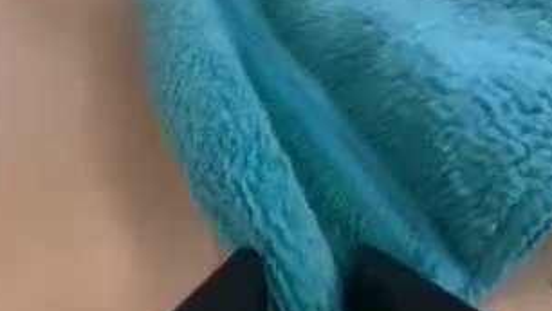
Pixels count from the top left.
Input: Which lies at the greater depth: the spot at 435,295 or the spot at 255,243?
Output: the spot at 255,243
Input: Which lies at the greater depth: the spot at 9,138 or the spot at 47,308?
Output: the spot at 9,138
Input: Which lies at the greater depth: the spot at 542,109 or the spot at 170,20?
Output: the spot at 170,20
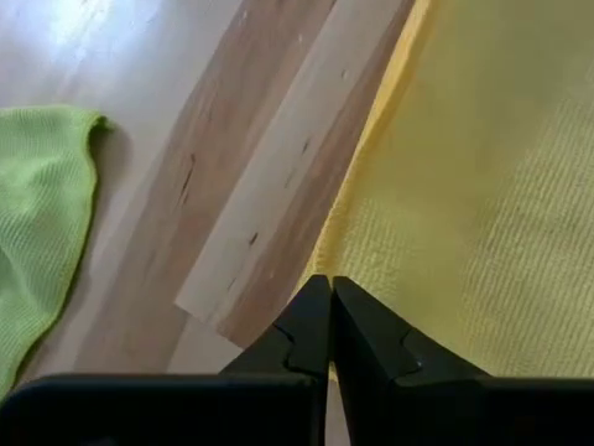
Input: Which lies at the greater depth: the spot at 587,271 or the spot at 0,77?
Output: the spot at 0,77
Input: Which lies at the greater depth: the spot at 557,61 or the spot at 333,32?
Output: the spot at 333,32
Input: Which lies at the greater depth: the spot at 592,316 or the spot at 111,356?
Output: the spot at 111,356
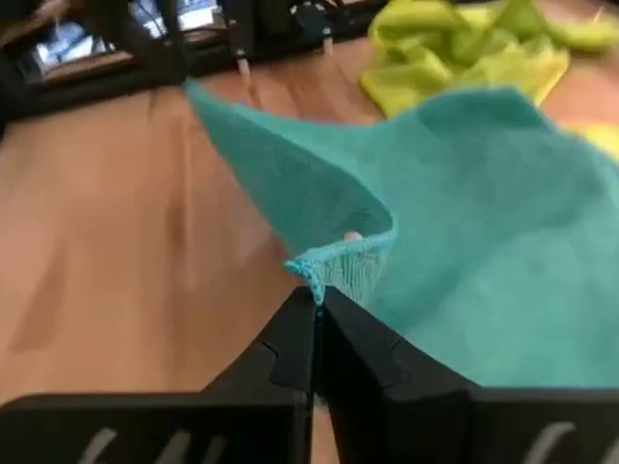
Input: Which lies at the greater depth: the spot at 451,228 or the spot at 468,50?
Output: the spot at 468,50
Input: Which lies at the greater depth: the spot at 368,23 or the spot at 185,223?
Output: the spot at 368,23
Input: Which lies at the greater depth: the spot at 90,103 or the spot at 441,237?
Output: the spot at 90,103
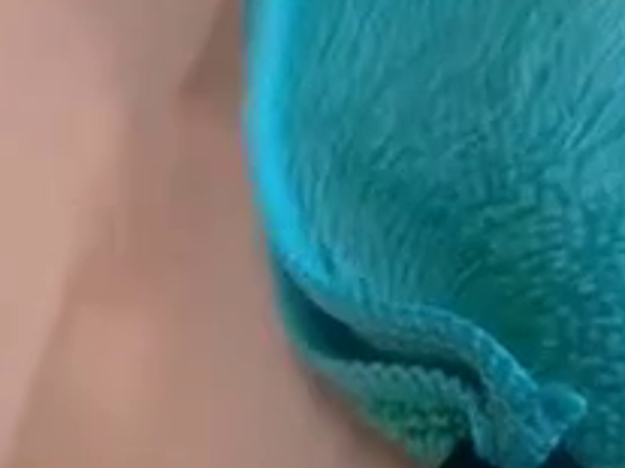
Input: Which lies at the greater depth: the spot at 532,297 or the spot at 240,137?
Output: the spot at 240,137
